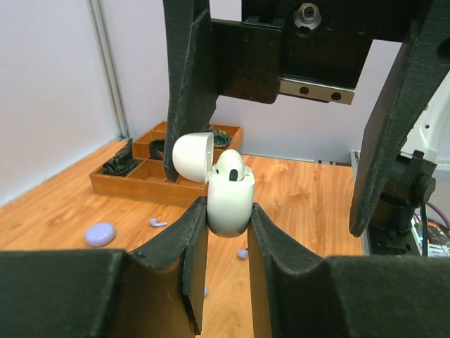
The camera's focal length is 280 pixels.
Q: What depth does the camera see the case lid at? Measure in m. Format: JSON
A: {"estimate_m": 0.118}
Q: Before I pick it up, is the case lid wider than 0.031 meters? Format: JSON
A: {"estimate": false}
